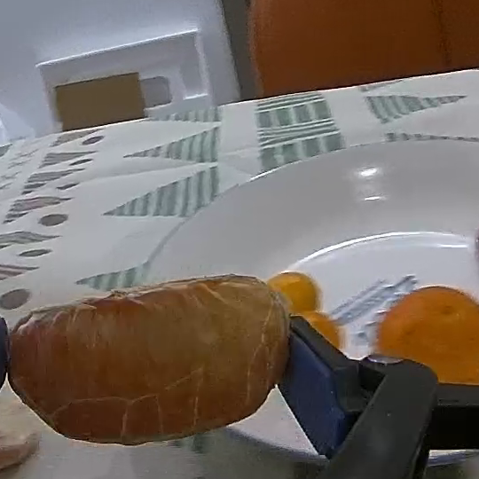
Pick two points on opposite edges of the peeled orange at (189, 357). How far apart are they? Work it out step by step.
Physical span: about 5.3 cm
Edge pixels: (11, 385), (288, 343)
Apparent span = sqrt((288 - 11)^2 + (385 - 343)^2) = 280 px
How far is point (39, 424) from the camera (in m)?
0.259
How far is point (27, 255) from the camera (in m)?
0.386
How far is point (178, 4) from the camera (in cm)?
171.5
